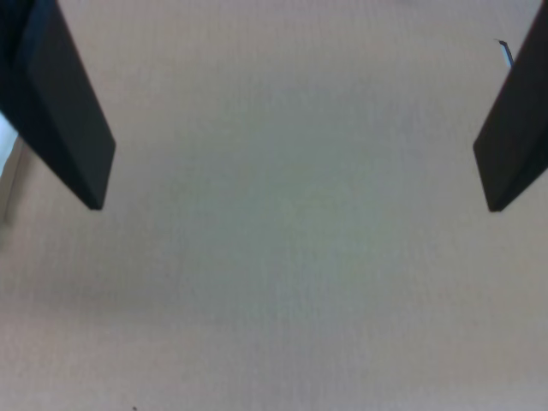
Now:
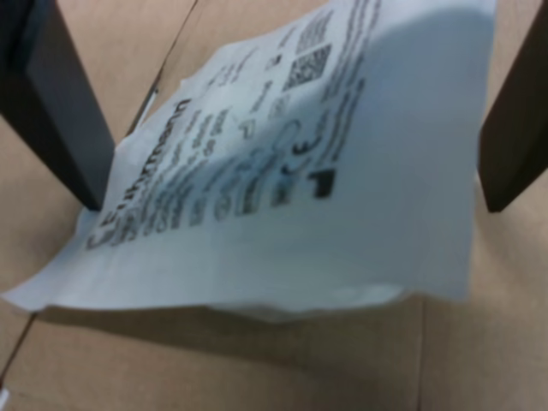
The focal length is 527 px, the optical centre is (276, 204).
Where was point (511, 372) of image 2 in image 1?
[52, 185]
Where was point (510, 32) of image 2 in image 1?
[96, 21]
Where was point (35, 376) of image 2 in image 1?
out of view
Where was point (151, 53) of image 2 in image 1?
out of view
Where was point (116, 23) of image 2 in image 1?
out of view
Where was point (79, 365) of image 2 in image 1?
out of view
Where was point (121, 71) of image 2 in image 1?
out of view
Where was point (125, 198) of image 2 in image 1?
out of view
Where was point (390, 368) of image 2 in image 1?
out of view
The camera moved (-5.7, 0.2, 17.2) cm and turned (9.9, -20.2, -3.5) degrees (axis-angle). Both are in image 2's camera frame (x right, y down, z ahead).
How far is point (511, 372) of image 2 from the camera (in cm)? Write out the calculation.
Match in image 1: (52, 185)
Lens distortion: small
Without the rotation = (52, 185) rotated by (-9.9, 20.2, 3.5) degrees = (248, 268)
Shift in x = 248 - 511 = -263 px
Pixels from centre = 248 - 276 = -28 px
Depth = (focal length * move right - pixels from centre * move ahead) / shift = (527 * (-5.7) - (-28) * 17.2) / (-263) = (-3003.9 - (-481.6)) / (-263) = -2522.3 / (-263) = 9.6 cm
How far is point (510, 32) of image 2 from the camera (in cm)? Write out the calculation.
Match in image 1: (96, 21)
Lens distortion: small
Without the rotation = (96, 21) rotated by (-9.9, 20.2, 3.5) degrees = (300, 121)
Shift in x = 300 - 510 = -210 px
Pixels from centre = 300 - 276 = 24 px
Depth = (focal length * move right - pixels from centre * move ahead) / shift = (527 * (-5.7) - 24 * 17.2) / (-210) = (-3003.9 - 412.8) / (-210) = -3416.7 / (-210) = 16.3 cm
